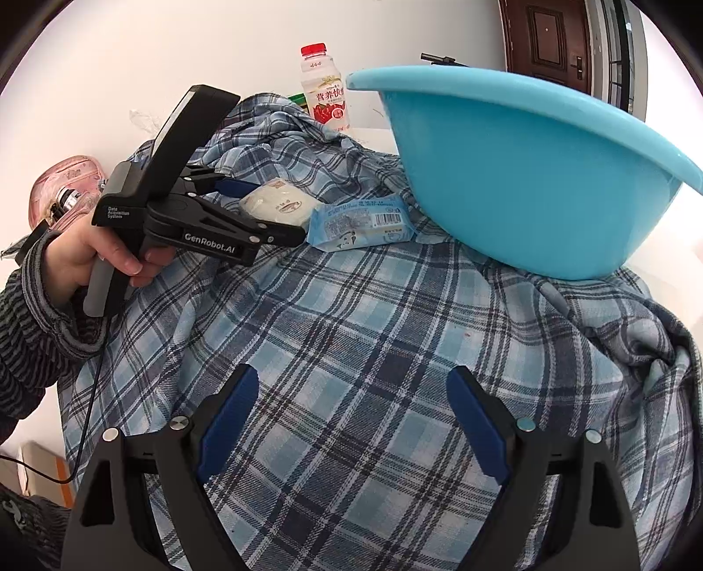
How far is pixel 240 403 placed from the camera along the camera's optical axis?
9.0 centimetres

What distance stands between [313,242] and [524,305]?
0.16 meters

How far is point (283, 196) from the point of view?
0.778ft

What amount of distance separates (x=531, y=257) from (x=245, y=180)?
0.27 meters

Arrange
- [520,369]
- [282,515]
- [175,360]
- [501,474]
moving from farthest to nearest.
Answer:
[175,360] > [520,369] > [282,515] > [501,474]

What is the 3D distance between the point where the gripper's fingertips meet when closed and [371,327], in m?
0.04

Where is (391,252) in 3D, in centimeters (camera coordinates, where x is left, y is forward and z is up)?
(-3.0, 20.5, 3.2)

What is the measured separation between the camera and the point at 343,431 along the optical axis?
0.13m

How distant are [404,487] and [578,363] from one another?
0.10 meters

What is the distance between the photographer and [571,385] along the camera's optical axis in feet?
0.30

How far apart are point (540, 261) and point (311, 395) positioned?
15.4 centimetres

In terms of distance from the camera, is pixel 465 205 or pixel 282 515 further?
pixel 465 205

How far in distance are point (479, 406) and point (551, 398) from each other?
6.5cm

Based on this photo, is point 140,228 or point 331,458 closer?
point 331,458

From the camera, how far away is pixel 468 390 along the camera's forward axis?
0.293ft

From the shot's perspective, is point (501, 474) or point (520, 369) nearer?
point (501, 474)

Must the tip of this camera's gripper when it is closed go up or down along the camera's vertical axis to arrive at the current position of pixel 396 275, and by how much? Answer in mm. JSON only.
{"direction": "up", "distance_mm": 50}

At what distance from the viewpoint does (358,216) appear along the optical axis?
20.0 centimetres

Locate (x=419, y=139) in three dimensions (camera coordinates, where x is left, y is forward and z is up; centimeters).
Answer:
(-3.7, 13.0, 8.6)

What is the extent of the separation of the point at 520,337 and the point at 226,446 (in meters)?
0.15

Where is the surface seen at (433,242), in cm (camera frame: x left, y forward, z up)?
(-6.3, 20.2, 4.0)

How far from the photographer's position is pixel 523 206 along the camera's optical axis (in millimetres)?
109

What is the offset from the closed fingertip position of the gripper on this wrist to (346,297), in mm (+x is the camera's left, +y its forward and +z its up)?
(5, 55, 34)

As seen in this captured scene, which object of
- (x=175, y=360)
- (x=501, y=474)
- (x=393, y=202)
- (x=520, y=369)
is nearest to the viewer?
(x=501, y=474)

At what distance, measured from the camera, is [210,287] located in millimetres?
197

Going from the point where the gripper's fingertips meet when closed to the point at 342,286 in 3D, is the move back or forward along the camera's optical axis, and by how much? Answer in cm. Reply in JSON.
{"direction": "forward", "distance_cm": 6.1}

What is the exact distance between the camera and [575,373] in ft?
0.30
